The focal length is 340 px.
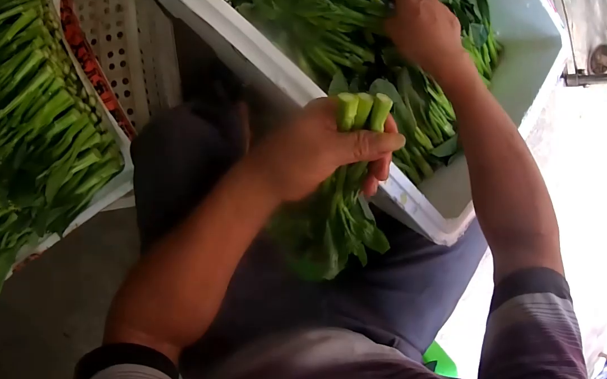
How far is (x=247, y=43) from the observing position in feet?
1.061

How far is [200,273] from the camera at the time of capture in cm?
32.3

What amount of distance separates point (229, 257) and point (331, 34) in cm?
35.3

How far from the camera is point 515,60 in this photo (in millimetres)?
552

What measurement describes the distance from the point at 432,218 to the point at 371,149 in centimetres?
19.0

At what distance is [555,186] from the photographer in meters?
1.241

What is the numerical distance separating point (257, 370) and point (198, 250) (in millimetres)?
138

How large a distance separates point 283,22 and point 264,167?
0.255 m

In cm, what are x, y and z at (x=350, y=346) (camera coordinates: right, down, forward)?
(5.5, 18.5, 37.0)

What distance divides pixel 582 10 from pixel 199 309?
175.8 centimetres

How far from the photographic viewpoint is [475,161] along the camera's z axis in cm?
35.1

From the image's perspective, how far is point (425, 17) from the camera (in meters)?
0.338

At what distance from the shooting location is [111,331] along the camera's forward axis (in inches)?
12.03

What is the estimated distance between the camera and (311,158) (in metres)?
0.273

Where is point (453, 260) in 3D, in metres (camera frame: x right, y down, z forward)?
(0.233, 0.118, 0.497)

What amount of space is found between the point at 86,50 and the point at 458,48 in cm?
47.4

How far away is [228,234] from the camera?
0.316m

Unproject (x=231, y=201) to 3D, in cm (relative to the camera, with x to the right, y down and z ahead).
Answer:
(-6.3, 1.1, 29.9)
